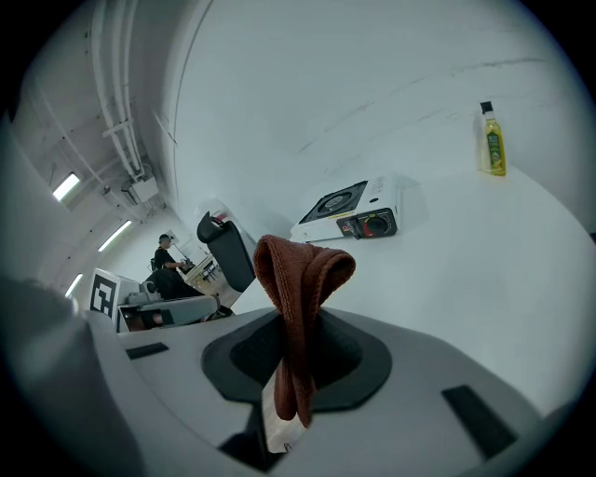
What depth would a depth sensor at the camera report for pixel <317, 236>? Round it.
It's about 18 in away.
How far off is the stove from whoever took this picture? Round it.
About 13 in from the camera.
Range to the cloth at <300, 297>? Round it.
It's about 3 in away.
